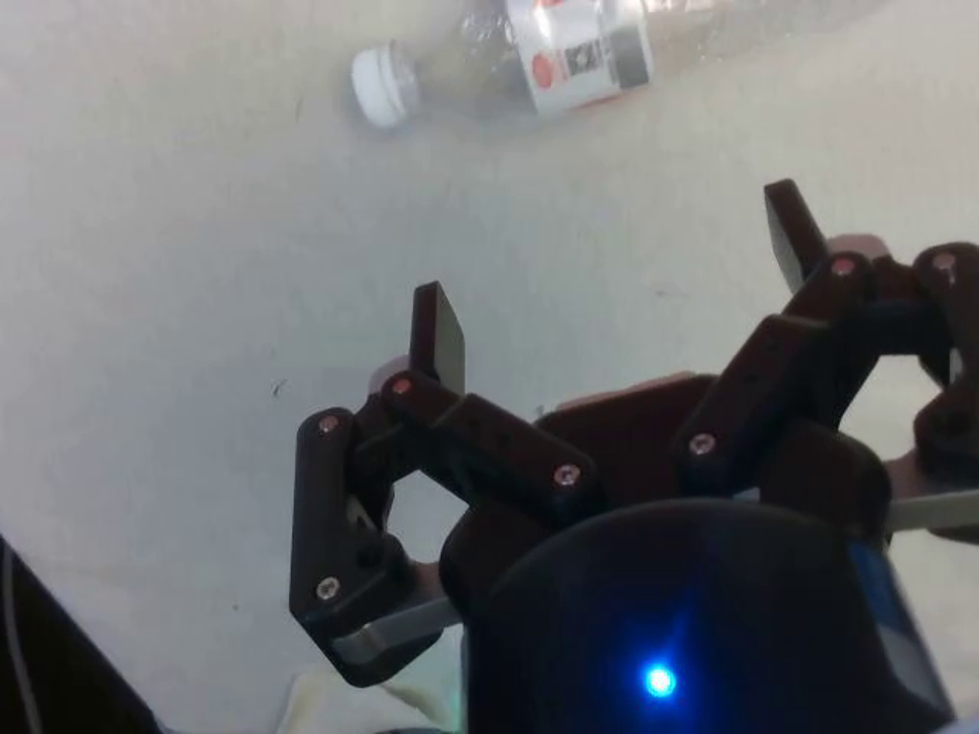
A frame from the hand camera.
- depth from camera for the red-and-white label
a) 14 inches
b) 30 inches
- a)
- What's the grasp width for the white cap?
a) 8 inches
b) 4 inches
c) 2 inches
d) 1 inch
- d)
